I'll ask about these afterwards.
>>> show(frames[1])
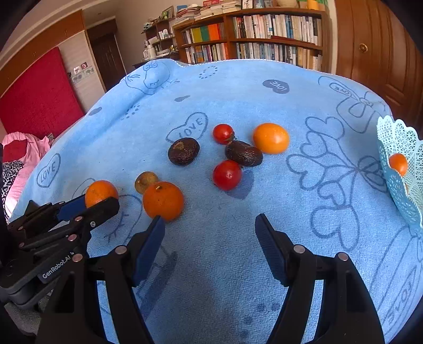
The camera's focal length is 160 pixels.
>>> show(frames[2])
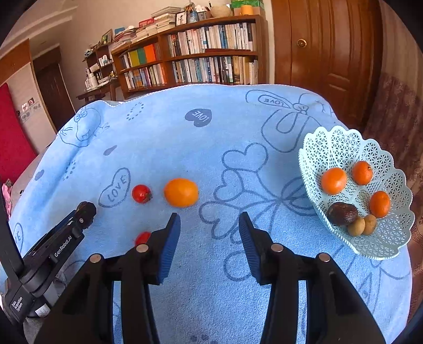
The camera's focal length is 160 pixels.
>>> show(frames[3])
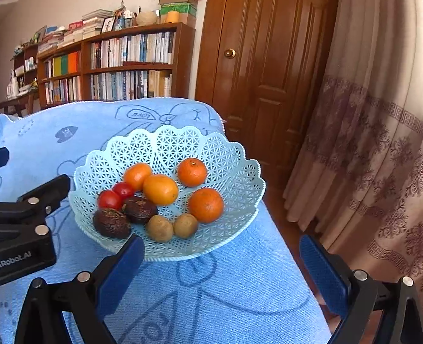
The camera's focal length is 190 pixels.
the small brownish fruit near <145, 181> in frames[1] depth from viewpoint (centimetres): 16.2
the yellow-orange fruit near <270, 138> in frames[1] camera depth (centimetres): 16.7
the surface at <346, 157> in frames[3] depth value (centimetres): 77.5
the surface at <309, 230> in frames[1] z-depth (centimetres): 12.0
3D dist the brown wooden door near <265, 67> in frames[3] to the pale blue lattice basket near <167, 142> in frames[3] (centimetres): 108.4
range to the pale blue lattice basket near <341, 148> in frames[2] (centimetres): 21.0
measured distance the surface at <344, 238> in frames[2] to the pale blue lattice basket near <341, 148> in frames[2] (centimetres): 18.0
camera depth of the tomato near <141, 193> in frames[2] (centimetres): 20.5
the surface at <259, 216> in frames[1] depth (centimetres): 11.0
